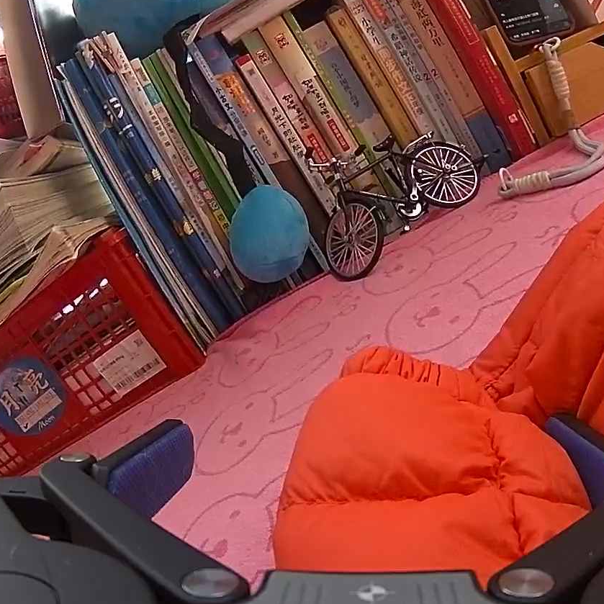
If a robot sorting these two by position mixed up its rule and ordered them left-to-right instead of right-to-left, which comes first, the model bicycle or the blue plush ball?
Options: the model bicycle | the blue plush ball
the blue plush ball

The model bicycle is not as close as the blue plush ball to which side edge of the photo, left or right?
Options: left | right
left

